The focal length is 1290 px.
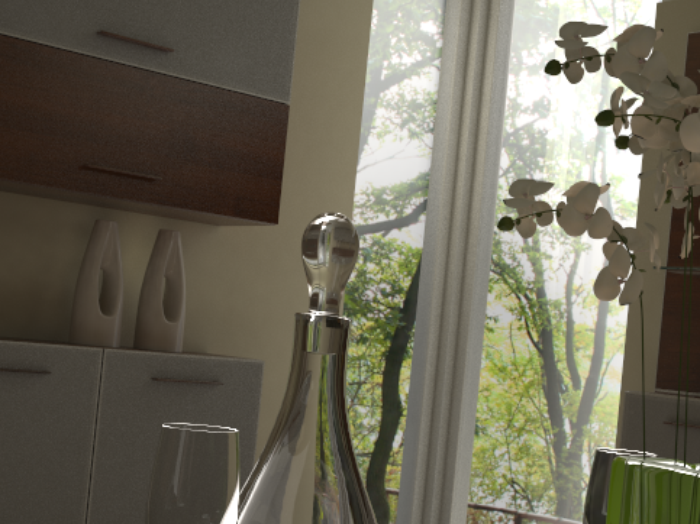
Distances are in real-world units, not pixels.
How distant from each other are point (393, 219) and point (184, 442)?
4.11 m

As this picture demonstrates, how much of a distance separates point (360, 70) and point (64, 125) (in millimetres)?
1438

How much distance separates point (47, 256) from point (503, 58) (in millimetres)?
2126

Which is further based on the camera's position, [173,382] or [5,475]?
[173,382]

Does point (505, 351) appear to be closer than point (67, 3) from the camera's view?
No

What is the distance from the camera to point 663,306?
14.0ft

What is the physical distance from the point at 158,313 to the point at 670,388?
1.69m

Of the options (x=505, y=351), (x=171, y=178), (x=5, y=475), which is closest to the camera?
(x=5, y=475)

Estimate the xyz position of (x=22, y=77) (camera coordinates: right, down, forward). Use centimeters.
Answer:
(-90, -51, 364)

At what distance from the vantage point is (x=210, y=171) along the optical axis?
4027 mm

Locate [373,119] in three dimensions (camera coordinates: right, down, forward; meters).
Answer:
(0.09, -0.55, 5.03)

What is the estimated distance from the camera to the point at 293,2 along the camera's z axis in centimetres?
422

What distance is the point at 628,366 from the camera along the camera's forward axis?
4415 mm

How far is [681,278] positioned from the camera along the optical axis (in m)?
4.24

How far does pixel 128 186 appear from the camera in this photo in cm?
385

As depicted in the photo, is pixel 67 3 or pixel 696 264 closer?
pixel 67 3

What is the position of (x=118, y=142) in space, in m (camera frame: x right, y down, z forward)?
(-0.68, -0.35, 3.83)

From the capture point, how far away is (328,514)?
3.52ft

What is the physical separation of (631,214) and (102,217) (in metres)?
1.87

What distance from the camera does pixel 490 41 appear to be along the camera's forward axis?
17.4ft

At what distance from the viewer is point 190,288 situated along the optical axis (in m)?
4.39

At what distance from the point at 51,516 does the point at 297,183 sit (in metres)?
1.55

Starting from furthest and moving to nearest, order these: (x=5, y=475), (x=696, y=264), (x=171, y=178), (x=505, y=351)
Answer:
(x=505, y=351), (x=696, y=264), (x=171, y=178), (x=5, y=475)
